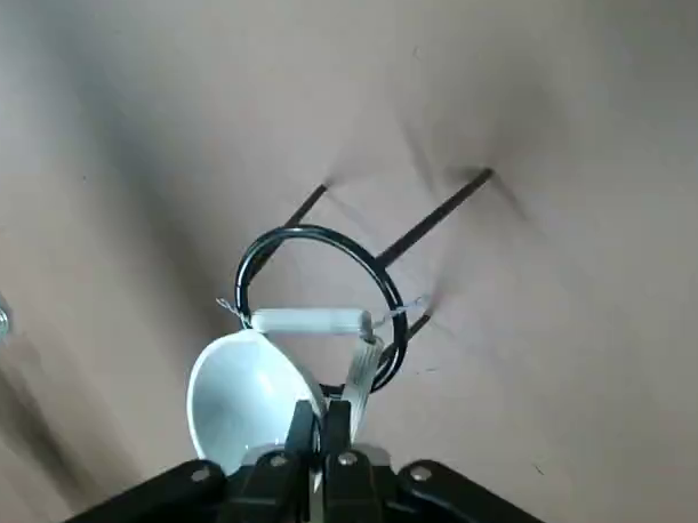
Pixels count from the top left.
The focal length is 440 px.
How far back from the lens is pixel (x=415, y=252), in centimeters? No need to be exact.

30 cm

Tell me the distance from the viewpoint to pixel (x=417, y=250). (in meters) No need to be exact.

0.30 m

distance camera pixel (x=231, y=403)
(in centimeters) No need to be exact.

17 cm

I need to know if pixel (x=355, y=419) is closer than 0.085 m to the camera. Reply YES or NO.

NO

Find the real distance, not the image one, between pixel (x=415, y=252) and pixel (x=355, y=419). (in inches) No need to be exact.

6 in

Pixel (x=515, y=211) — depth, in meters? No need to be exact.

0.26 m

